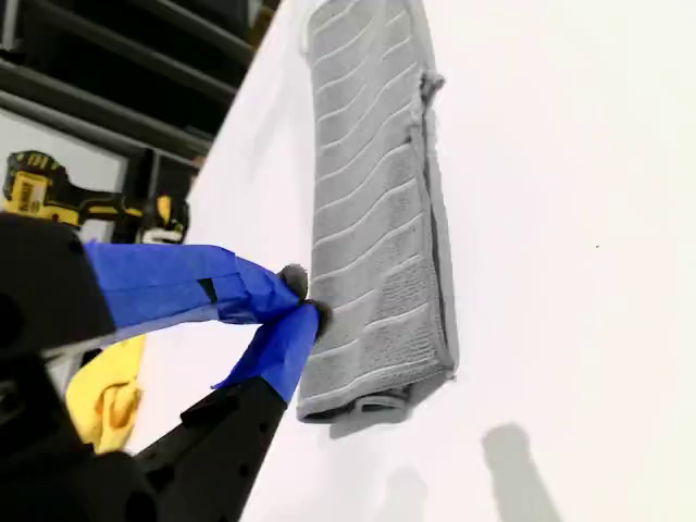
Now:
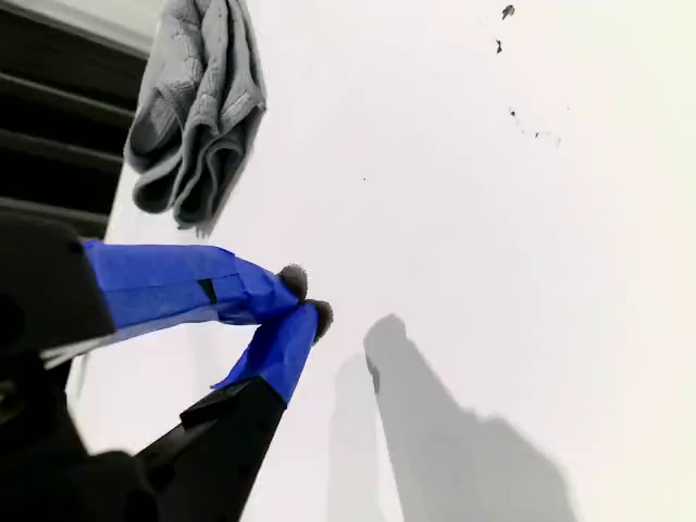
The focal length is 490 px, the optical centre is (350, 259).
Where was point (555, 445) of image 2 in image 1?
out of view
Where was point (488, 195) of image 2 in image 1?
out of view
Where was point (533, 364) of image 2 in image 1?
out of view
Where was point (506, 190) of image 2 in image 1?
out of view
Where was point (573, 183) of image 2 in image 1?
out of view
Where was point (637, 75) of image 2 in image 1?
out of view
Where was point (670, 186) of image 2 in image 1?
out of view
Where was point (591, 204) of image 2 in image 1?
out of view
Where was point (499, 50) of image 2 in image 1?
out of view
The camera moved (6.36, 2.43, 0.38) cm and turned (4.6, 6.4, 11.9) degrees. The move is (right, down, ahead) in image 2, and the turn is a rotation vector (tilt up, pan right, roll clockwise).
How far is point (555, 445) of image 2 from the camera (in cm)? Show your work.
Match in image 1: out of view, so can't triangulate
Depth ≈ 9.7 cm
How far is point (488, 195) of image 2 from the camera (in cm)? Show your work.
Match in image 1: out of view, so can't triangulate
Depth ≈ 12.2 cm
